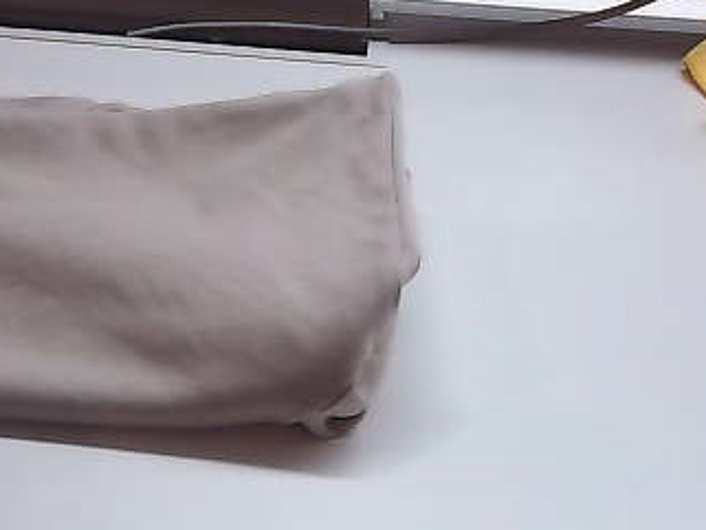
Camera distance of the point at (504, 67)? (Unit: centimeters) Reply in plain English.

Somewhere near 69 cm.

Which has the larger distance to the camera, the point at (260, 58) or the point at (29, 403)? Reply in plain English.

The point at (260, 58) is further.

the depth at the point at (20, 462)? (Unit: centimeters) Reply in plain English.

It's about 32 cm away.

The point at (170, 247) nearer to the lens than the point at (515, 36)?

Yep.

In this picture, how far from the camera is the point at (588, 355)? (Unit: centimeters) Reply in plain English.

Roughly 39 cm from the viewpoint.

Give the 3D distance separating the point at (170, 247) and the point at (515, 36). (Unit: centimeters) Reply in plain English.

Roughly 45 cm in a straight line.

